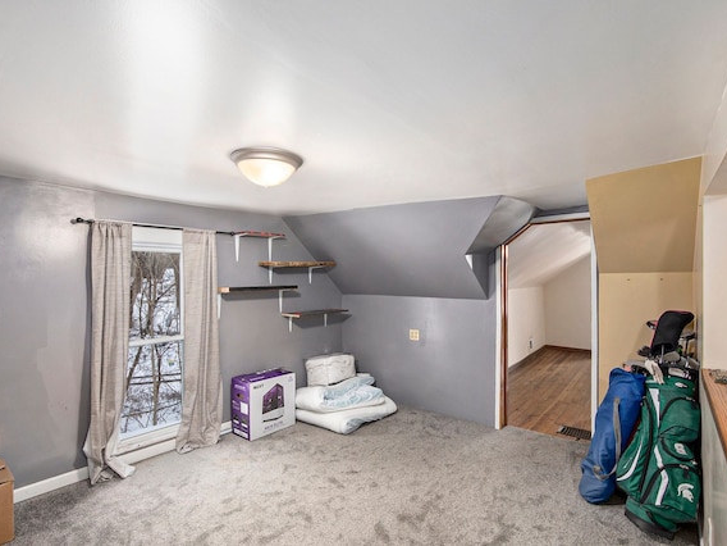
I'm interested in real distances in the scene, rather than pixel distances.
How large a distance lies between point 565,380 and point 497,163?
422cm

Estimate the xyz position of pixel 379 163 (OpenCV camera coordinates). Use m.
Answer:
(0.09, -0.58, 2.19)

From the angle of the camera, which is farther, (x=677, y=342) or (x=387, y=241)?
(x=387, y=241)

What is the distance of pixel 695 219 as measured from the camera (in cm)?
256

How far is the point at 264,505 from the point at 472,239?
2430mm

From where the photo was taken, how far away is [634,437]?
2432mm

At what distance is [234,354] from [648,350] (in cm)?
327

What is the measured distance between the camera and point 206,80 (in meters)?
1.27

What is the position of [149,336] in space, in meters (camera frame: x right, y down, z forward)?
(-1.74, 0.51, 3.34)

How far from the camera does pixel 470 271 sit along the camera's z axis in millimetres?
3652

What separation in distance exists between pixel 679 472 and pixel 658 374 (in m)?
0.49

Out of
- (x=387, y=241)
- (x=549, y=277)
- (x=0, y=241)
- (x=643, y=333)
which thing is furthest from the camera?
(x=549, y=277)

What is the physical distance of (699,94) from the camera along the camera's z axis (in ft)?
4.44

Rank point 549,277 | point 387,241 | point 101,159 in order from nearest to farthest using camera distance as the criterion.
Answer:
point 101,159, point 387,241, point 549,277

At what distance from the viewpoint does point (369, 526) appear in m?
2.36

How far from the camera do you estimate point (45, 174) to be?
8.18 ft

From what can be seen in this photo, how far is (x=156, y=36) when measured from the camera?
1037 millimetres

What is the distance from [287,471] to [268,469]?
148 mm

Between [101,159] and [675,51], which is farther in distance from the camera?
[101,159]

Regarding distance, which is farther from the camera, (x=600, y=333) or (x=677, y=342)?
(x=600, y=333)

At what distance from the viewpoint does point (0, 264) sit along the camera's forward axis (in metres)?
2.55

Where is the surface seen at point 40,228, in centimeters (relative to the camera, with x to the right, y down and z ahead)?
(-213, -29, 271)

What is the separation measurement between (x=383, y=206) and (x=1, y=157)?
7.94ft
